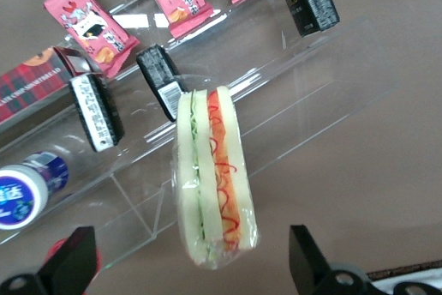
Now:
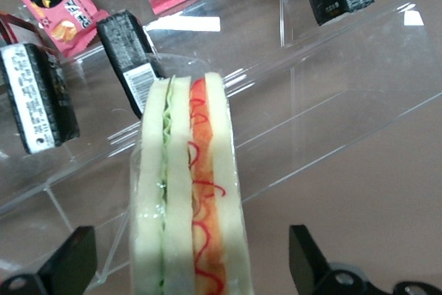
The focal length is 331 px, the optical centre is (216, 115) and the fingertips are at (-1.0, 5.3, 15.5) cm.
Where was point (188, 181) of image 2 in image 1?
[212, 164]
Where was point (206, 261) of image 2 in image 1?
[227, 211]
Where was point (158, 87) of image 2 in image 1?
[184, 100]
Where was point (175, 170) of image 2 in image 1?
[202, 157]
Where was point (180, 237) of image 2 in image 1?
[210, 198]
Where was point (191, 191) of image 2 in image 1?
[214, 170]
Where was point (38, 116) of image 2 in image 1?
[100, 125]
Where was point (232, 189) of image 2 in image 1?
[240, 167]
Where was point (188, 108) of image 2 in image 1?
[207, 113]
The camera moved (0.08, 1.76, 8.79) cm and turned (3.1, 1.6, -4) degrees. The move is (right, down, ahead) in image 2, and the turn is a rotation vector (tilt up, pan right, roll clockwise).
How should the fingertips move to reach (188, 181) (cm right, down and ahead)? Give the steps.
Match in image 1: (212, 164)
Lens distortion: small
With the camera's turn undone = (212, 164) rotated by (-3.1, -1.6, 4) degrees = (199, 182)
Disparity in x = 199 - 188 = 11 px
Pixels from centre = 199 - 216 = -17 px
Depth = (focal length * move right - pixels from centre * move ahead) / disparity = (331 * 0.08 - (-17) * 8.79) / 11 = (26.48 - (-149.43)) / 11 = 175.91 / 11 = 16.0 cm
Right of the camera = (x - centre x) * depth / focal length = (188 - 216) * 16.0 / 331 = -1.4 cm
Down from the camera = (y - centre y) * depth / focal length = (181 - 115) * 16.0 / 331 = 3.2 cm
From the fingertips = (right, down, depth) - fingertips = (-1.4, 3.2, 16.0) - (-1.0, 5.3, 15.5) = (-0.4, -2.1, 0.5) cm
Between the fingers? no
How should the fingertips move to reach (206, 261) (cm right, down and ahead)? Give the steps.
Match in image 1: (227, 211)
Lens distortion: small
With the camera's turn undone = (227, 211) rotated by (-3.1, -1.6, 4) degrees = (210, 231)
Disparity in y = 231 - 261 = -30 px
Pixels from centre = 231 - 115 = 116 px
Depth = (focal length * move down - pixels from centre * move ahead) / disparity = (331 * 1.76 - 116 * 8.79) / (-30) = (582.56 - 1019.64) / (-30) = -437.08 / (-30) = 14.6 cm
Right of the camera = (x - centre x) * depth / focal length = (206 - 216) * 14.6 / 331 = -0.4 cm
Down from the camera = (y - centre y) * depth / focal length = (261 - 115) * 14.6 / 331 = 6.4 cm
From the fingertips = (right, down, depth) - fingertips = (-0.4, 6.4, 14.6) - (-1.0, 5.3, 15.5) = (0.6, 1.1, -0.9) cm
Between the fingers? maybe
